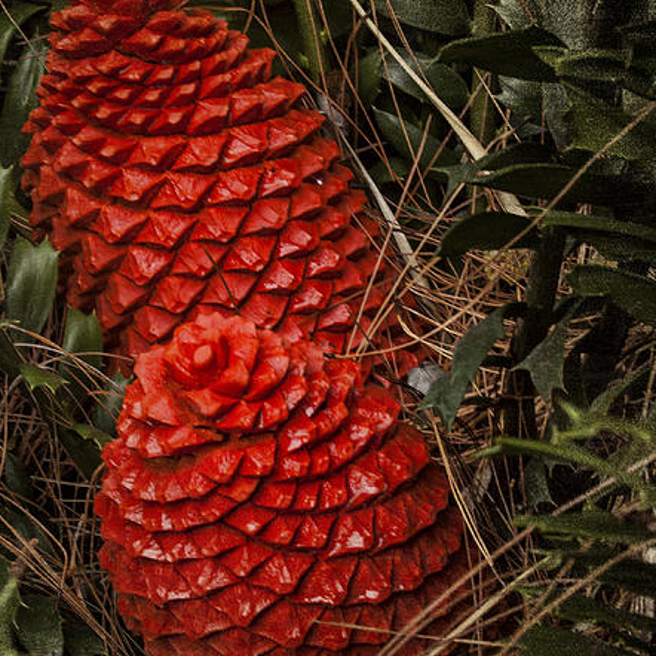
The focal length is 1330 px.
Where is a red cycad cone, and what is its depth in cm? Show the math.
Location: (192, 175)
Endpoints: (55, 12), (399, 368)
Size in pixels = sqrt((399 - 55)**2 + (368 - 12)**2) = 495 px
Real size ~ 28.0 cm
Distance = focal length * real size / size in pixels = 1330 * 28.0 / 495 = 75.2 cm
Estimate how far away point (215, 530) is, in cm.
67.5
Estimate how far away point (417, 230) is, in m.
0.847
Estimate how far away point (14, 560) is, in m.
0.762
